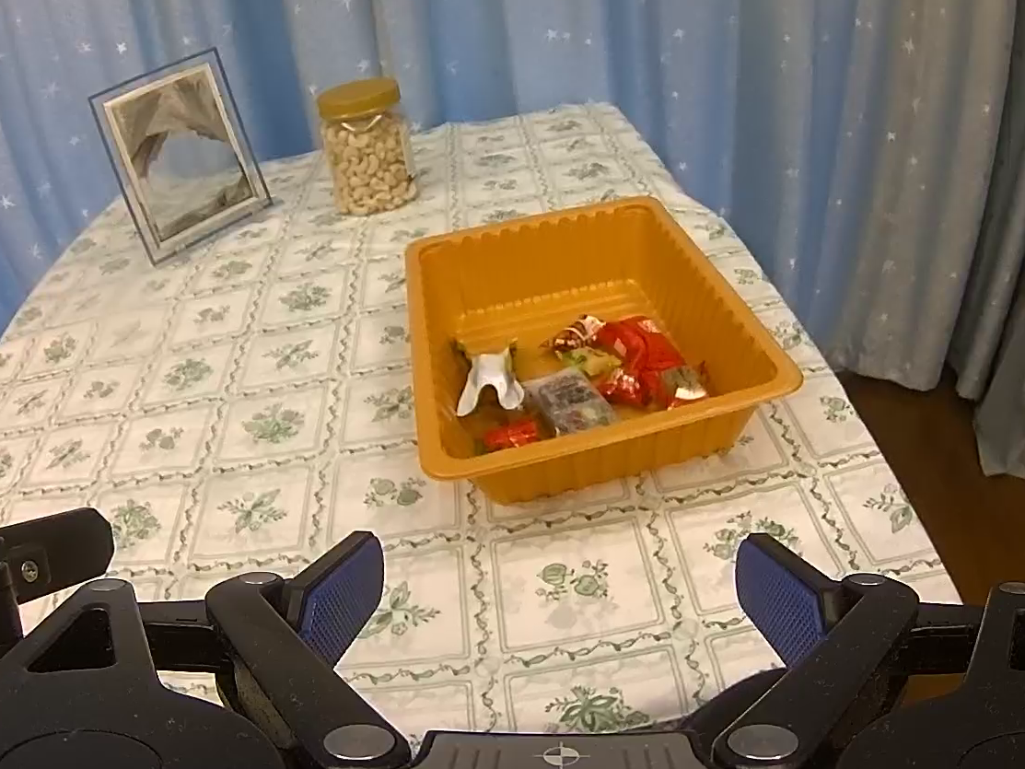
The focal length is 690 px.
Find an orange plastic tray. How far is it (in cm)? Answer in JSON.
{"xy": [482, 287], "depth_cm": 55.7}
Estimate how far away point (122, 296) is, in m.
0.660
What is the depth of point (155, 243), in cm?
67.5
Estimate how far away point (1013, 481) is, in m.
1.257
